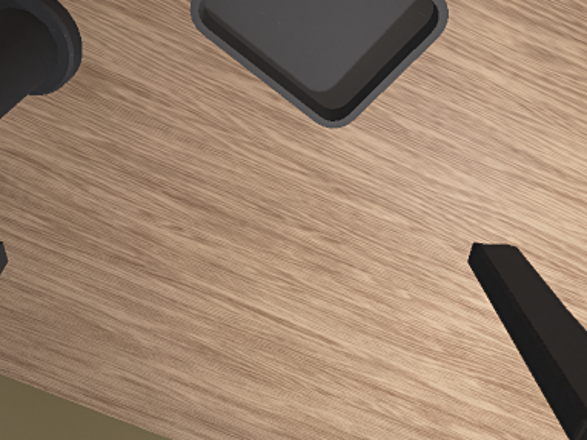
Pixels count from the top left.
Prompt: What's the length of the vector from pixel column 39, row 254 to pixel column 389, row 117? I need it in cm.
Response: Going straight from pixel column 39, row 254 to pixel column 389, row 117 covers 40.5 cm.

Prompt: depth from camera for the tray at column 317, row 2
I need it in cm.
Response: The distance from the camera to the tray at column 317, row 2 is 37.7 cm.

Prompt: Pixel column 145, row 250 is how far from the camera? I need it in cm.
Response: Pixel column 145, row 250 is at a depth of 54.2 cm.

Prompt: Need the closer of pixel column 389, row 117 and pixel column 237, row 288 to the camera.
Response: Comparing how far pixel column 389, row 117 and pixel column 237, row 288 are from the camera, the nearer is pixel column 389, row 117.

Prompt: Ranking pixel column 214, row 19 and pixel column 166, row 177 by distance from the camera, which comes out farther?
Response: Ranking pixel column 214, row 19 and pixel column 166, row 177 by depth, the farther comes out as pixel column 166, row 177.

